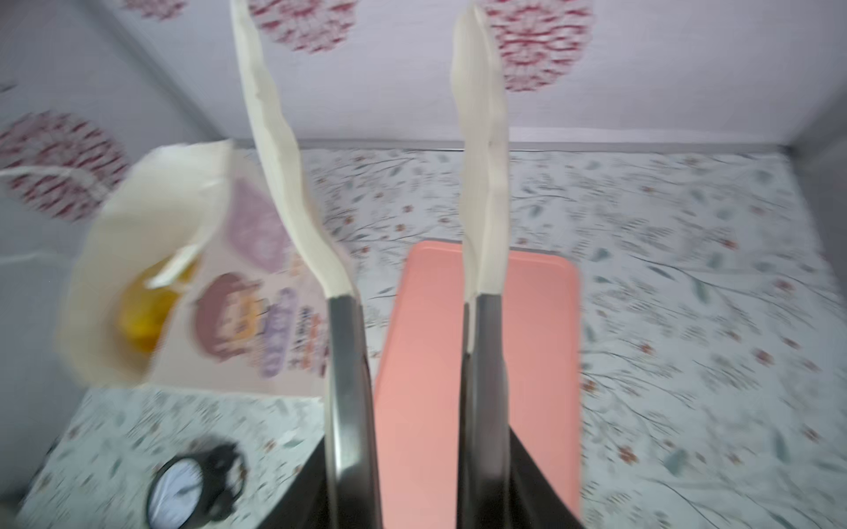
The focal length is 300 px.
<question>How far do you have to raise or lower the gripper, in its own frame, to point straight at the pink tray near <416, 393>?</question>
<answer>10.2 in down</answer>
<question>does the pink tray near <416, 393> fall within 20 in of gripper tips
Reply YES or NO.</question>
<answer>YES</answer>
